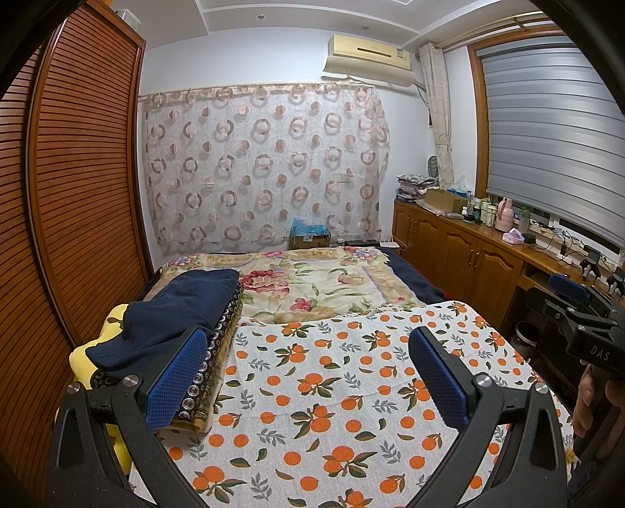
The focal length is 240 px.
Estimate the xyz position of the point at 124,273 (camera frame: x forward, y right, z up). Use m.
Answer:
(0.904, -0.860, -0.045)

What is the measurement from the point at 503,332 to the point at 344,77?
2.265 meters

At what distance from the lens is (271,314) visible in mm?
892

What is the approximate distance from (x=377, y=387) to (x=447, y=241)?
4.925 feet

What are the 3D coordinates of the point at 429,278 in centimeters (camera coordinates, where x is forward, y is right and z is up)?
(172.0, 94.5, -11.1)

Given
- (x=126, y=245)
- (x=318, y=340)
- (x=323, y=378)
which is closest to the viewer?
(x=323, y=378)

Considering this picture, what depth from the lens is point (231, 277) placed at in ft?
1.321

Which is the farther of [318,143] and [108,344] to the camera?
[318,143]

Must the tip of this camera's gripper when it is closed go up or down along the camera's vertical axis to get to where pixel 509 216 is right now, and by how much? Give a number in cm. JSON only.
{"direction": "up", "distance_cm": 33.4}

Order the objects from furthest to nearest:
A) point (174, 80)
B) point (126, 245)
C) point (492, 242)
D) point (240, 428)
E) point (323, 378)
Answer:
point (174, 80) > point (492, 242) > point (126, 245) > point (323, 378) > point (240, 428)

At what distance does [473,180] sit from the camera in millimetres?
1502

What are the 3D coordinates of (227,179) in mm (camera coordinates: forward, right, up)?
(1849, -661, 698)

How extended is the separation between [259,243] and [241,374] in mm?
1822

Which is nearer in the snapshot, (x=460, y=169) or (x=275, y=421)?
(x=275, y=421)

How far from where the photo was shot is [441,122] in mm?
1588

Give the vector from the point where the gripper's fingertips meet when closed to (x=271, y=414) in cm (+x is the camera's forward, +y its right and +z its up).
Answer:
(13.3, -4.6, -15.7)

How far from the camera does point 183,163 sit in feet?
5.638

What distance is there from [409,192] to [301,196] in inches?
36.71

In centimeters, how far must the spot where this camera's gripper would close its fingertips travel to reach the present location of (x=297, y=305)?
83.1

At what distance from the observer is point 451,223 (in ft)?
4.658

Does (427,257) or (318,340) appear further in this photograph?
(427,257)

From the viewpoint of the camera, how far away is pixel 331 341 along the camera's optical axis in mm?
394

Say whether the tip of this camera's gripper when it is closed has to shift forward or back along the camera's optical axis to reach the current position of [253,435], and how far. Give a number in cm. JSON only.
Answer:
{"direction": "forward", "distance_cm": 10.2}

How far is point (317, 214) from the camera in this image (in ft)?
6.791

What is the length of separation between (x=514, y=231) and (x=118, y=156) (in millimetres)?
2097

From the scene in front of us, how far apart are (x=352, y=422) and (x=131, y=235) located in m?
1.233

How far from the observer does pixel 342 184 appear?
1.988 metres
